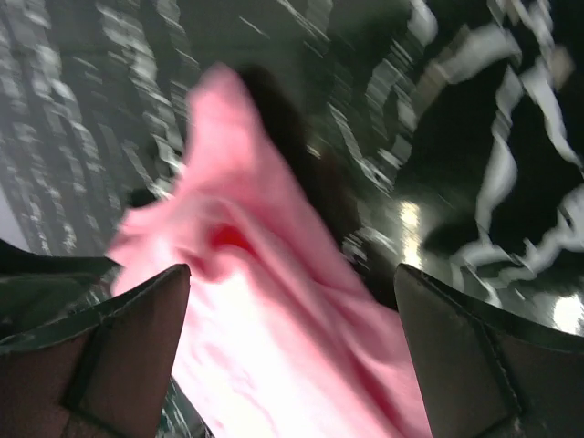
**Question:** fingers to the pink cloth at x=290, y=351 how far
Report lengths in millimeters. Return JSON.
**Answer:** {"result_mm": 44}

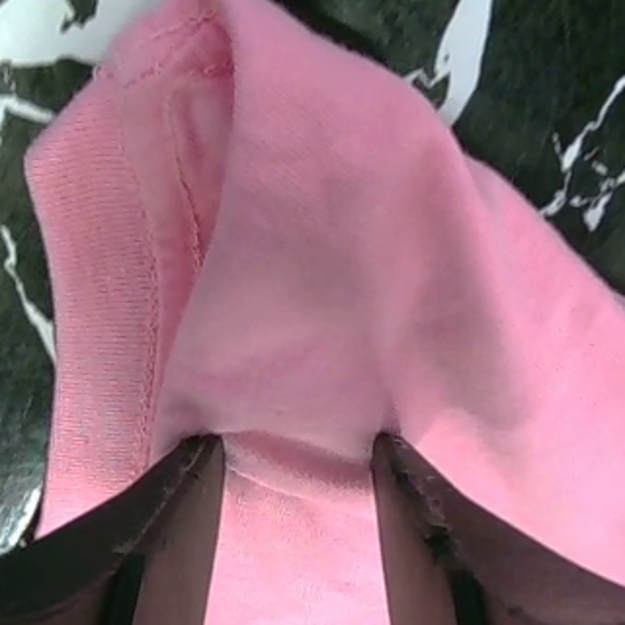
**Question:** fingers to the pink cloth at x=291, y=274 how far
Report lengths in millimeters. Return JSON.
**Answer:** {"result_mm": 42}

